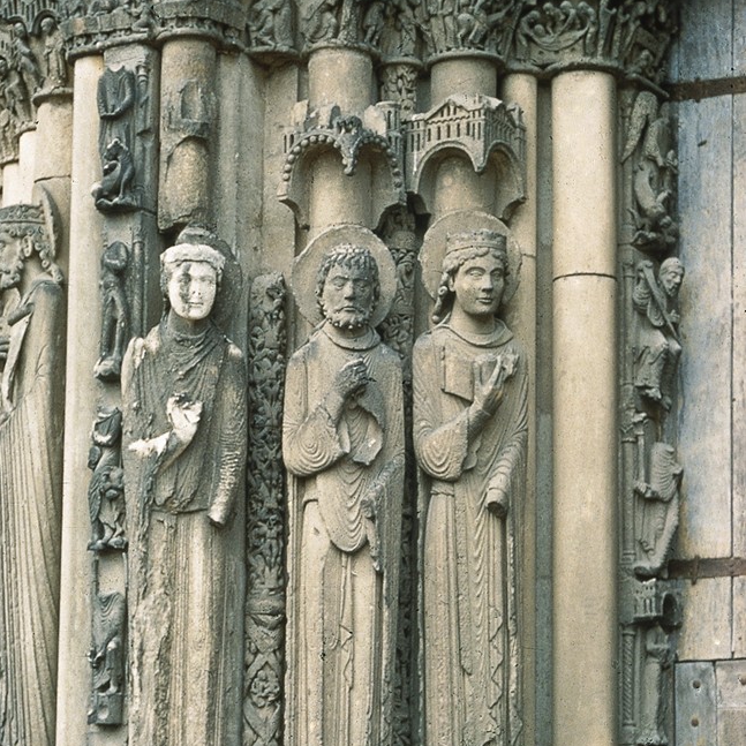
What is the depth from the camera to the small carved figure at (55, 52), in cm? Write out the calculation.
Edges: (52, 18), (51, 94)
Physical size across the view ≈ 27.5 cm
Size in the image = sqrt((52 - 51)^2 + (94 - 18)^2) = 76 px
Focal length ≈ 3070 px
Distance from the camera = focal length * physical size / size in the image = 3070 * 27.5 / 76 = 1110.9 cm
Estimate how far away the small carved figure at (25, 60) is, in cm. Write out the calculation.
Edges: (16, 22), (34, 96)
Physical size across the view ≈ 27.8 cm
Size in the image = sqrt((34 - 16)^2 + (96 - 22)^2) = 76 px
Distance from the camera = focal length * physical size / size in the image = 3070 * 27.8 / 76 = 1123.0 cm
